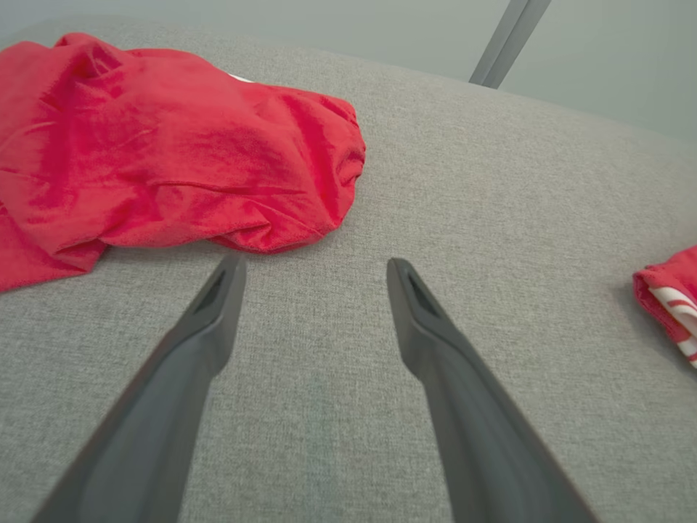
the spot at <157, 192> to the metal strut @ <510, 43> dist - 28.5 inches
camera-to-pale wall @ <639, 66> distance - 27.3 inches
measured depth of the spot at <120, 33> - 10.2 inches
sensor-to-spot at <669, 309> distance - 7.9 inches
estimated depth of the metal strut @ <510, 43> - 25.6 inches
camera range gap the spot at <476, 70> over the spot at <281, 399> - 21.2 inches
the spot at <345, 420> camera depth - 5.7 inches
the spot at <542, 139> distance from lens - 12.7 inches
